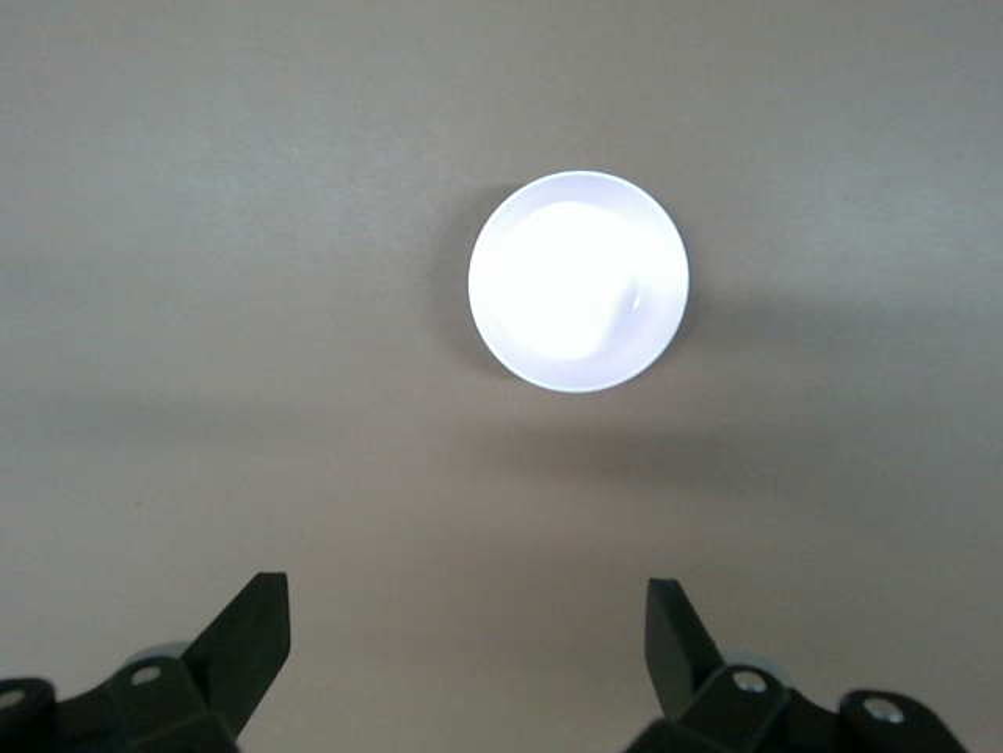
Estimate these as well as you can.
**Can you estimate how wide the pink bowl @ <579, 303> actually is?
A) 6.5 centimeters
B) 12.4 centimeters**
B

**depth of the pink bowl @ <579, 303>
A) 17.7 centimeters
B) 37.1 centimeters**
B

